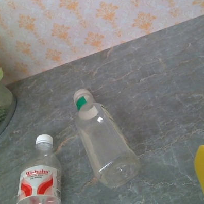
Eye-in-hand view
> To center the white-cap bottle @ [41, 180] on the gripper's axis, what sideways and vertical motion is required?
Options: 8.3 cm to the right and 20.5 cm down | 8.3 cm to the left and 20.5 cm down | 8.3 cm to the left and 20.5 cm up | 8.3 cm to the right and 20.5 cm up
8.3 cm to the left and 20.5 cm down
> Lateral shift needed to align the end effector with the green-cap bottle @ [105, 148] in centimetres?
1.5 cm to the right
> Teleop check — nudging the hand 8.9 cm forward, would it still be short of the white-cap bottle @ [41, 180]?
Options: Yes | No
Yes
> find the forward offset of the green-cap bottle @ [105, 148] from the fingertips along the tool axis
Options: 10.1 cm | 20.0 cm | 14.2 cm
14.2 cm
